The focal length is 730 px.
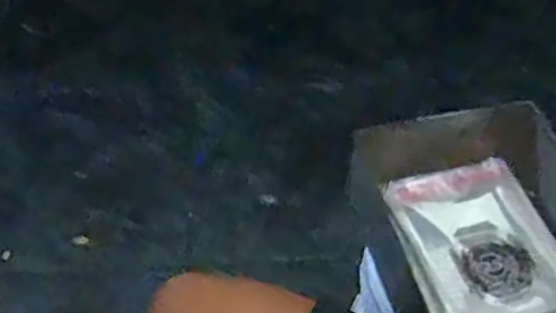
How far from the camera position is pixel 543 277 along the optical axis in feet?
2.44

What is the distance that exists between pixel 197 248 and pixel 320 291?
21.2cm

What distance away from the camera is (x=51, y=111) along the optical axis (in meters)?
1.29

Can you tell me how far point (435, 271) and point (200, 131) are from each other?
630 mm

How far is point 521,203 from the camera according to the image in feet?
2.66

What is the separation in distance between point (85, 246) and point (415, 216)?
1.967ft

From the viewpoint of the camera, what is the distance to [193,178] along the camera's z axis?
119.6cm

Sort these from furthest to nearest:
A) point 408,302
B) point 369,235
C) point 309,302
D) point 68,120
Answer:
point 68,120 → point 369,235 → point 408,302 → point 309,302

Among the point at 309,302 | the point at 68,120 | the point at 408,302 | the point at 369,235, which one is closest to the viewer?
the point at 309,302

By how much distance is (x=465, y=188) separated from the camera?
0.83m

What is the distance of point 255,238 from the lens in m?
1.19

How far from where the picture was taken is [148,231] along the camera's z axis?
118.7 centimetres

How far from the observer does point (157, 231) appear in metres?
1.19

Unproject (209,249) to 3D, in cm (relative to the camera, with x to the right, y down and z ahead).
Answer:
(-11.1, 15.1, 118.8)

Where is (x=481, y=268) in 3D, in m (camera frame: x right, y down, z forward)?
(0.212, 0.117, 0.759)

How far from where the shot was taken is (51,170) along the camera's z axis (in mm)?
1228

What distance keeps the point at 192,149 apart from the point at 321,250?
0.30 metres

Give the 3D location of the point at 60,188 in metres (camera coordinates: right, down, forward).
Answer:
(-0.354, 0.052, 1.188)

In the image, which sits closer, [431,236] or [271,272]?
[431,236]

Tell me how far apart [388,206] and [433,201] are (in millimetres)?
51

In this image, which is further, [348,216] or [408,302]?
[348,216]

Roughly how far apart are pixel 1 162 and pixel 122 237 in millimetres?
277
